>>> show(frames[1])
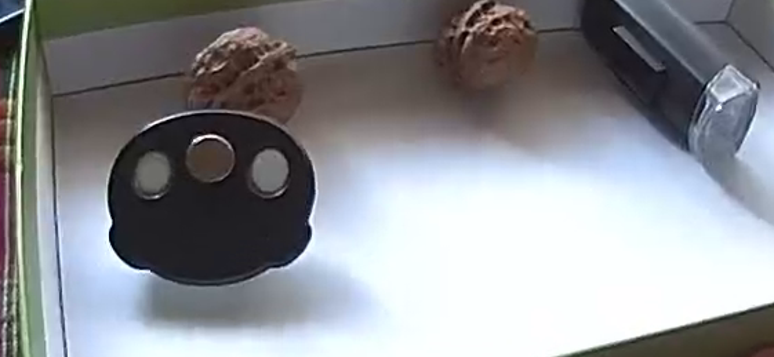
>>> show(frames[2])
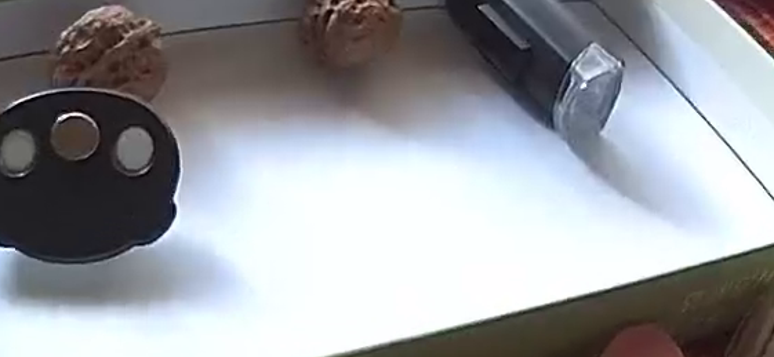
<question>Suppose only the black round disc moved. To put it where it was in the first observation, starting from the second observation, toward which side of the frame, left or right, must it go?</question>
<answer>Right</answer>
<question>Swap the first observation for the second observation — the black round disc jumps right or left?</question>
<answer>Left</answer>
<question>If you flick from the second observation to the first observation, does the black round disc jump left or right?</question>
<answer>Right</answer>
